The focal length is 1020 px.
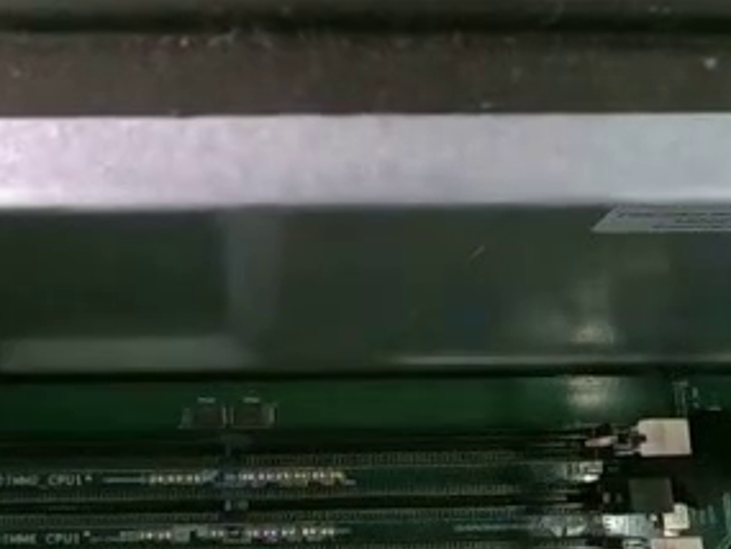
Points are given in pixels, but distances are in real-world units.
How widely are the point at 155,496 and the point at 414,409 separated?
5.2cm

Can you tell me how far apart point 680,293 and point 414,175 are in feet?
0.303

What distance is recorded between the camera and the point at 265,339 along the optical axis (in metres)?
0.169

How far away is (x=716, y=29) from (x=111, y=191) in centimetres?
3.5

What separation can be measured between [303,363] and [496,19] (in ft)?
0.455

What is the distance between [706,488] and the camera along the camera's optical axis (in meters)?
0.185

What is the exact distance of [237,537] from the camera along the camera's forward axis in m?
0.191

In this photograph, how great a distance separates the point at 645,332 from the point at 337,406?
0.060m

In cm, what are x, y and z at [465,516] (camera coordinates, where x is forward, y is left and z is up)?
(19.7, -1.8, -4.6)

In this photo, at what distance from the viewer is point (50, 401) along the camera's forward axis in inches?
7.58

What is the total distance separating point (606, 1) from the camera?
0.185 feet

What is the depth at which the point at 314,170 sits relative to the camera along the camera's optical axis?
0.054m

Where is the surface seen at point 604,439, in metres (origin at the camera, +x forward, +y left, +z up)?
(0.198, -0.045, -0.031)

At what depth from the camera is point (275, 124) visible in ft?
0.177

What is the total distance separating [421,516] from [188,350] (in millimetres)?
55

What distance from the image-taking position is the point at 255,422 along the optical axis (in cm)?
19.6

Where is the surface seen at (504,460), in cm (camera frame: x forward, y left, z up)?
(20.0, -2.6, -3.5)

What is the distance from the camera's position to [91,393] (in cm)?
19.4
